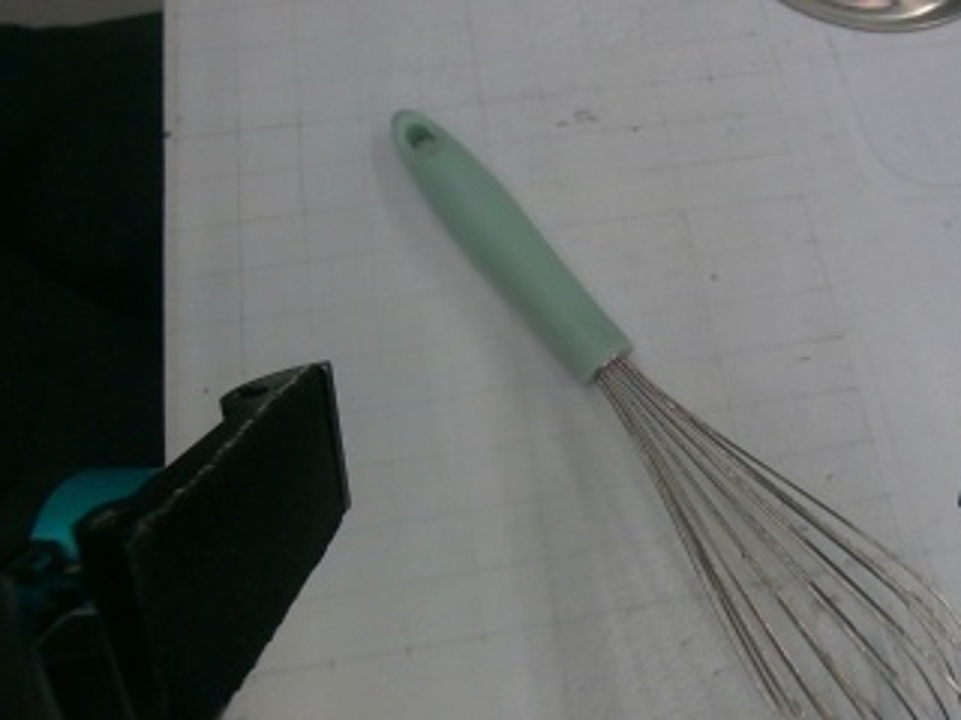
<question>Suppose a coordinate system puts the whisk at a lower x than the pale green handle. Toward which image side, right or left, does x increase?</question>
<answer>left</answer>
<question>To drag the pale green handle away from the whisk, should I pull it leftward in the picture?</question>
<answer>yes</answer>
